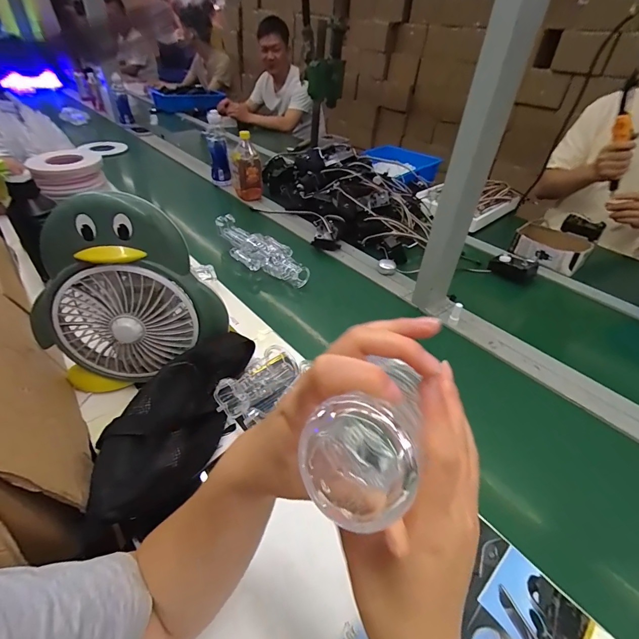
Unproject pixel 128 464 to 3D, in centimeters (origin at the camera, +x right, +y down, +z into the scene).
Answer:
(-21.0, 15.9, 38.6)

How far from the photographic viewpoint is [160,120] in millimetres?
2255

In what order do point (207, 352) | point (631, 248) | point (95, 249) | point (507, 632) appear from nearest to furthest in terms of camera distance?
point (507, 632) → point (95, 249) → point (207, 352) → point (631, 248)

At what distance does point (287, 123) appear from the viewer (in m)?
2.028

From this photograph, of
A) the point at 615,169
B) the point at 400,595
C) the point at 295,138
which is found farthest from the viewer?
the point at 295,138

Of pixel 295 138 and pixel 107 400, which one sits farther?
pixel 295 138

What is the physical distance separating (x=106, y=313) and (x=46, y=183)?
0.860 metres

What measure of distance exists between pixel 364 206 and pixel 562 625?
0.886 m

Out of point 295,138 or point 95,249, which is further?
point 295,138

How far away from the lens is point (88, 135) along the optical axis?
1988mm

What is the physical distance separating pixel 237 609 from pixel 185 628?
73 mm

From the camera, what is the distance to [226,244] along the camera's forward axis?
3.111ft

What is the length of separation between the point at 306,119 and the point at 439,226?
1.712 meters

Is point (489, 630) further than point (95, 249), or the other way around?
point (95, 249)

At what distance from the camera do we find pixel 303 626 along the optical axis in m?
0.351

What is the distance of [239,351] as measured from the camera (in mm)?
531

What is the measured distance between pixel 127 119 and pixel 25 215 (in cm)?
164.6

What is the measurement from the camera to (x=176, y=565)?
28.8cm

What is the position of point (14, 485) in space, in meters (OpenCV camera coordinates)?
(-0.267, 0.145, 0.308)

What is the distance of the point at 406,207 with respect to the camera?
1.024m

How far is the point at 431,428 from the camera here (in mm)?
179

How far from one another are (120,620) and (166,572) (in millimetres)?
39

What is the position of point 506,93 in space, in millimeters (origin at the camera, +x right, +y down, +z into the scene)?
(280, -337, 525)
